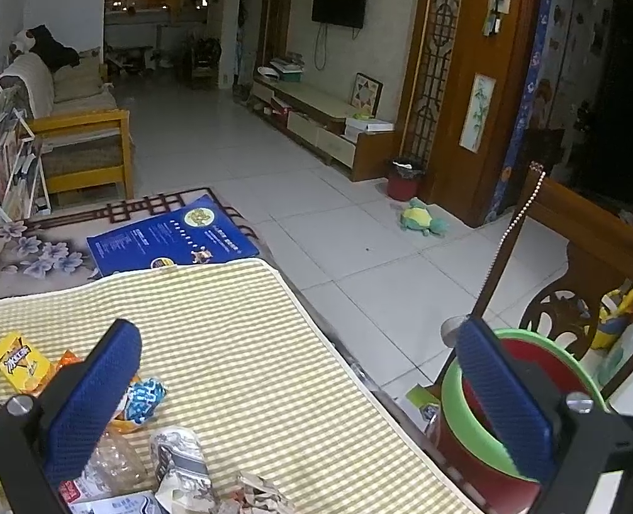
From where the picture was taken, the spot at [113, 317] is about 0.47 meters away.
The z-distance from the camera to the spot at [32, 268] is 0.51 meters.
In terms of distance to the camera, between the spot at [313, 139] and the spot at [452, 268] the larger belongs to the spot at [313, 139].
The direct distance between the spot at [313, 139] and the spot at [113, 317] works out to 2.73 meters.
